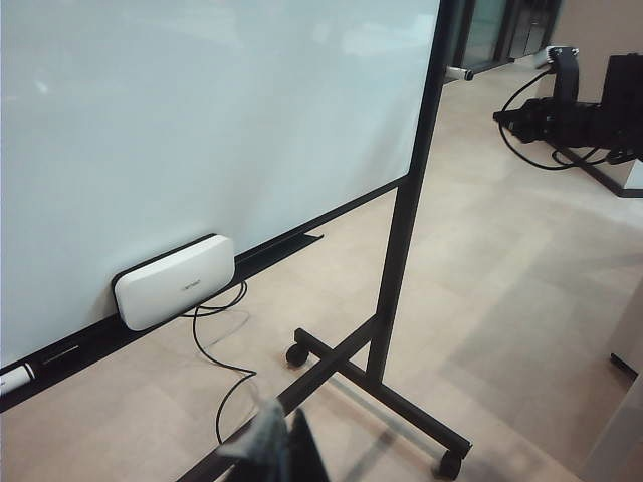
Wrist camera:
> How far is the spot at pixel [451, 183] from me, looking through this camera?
approximately 2498 mm
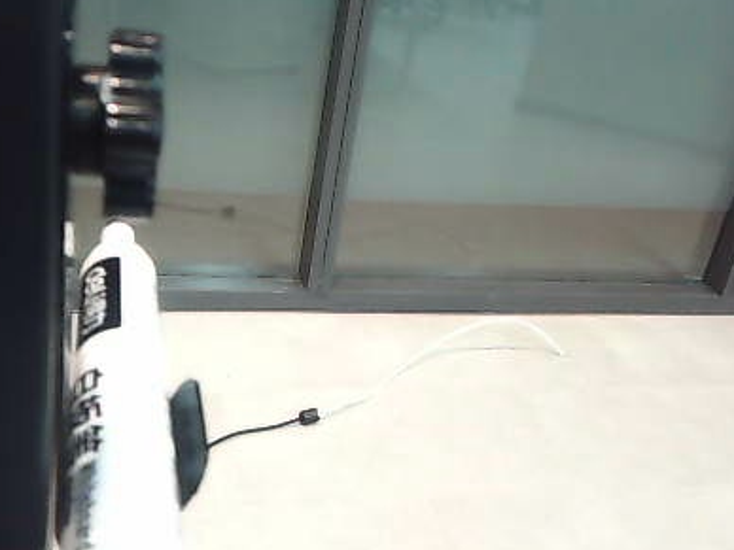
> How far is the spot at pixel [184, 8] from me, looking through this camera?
approximately 1516 mm
